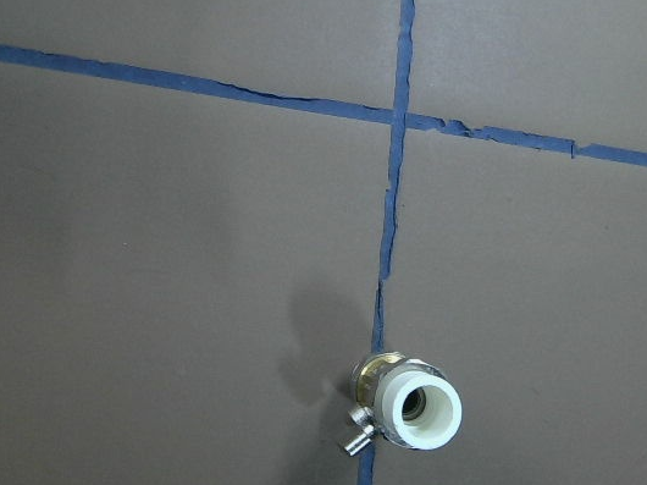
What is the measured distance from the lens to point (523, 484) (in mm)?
354

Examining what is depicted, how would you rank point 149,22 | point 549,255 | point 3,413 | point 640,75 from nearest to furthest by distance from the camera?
point 3,413, point 149,22, point 549,255, point 640,75

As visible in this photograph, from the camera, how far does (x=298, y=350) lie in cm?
34.1

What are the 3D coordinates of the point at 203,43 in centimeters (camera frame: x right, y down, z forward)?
(-7.3, -12.1, 35.0)

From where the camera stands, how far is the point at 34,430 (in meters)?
0.314

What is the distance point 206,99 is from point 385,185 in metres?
0.121

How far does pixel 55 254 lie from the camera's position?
32.5cm

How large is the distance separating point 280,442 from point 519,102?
269mm

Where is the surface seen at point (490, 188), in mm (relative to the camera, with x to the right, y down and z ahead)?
(110, -35, 371)

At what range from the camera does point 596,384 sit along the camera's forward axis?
36.9 centimetres

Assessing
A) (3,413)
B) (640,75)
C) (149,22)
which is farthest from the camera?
(640,75)

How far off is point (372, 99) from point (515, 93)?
0.100m

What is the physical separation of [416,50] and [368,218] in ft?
0.383

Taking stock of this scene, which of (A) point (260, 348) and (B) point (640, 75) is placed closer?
(A) point (260, 348)

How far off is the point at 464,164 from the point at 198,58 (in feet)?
0.591

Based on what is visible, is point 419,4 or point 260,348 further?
point 419,4

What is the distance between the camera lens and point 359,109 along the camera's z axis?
36.2cm

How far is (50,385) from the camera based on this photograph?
31.8 centimetres

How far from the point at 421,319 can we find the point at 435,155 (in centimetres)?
10.6

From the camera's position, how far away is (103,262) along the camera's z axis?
12.93 inches

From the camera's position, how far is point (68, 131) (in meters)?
0.333

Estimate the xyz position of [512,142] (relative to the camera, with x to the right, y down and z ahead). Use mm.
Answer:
(126, -67, 377)

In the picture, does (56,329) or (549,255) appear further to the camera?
(549,255)
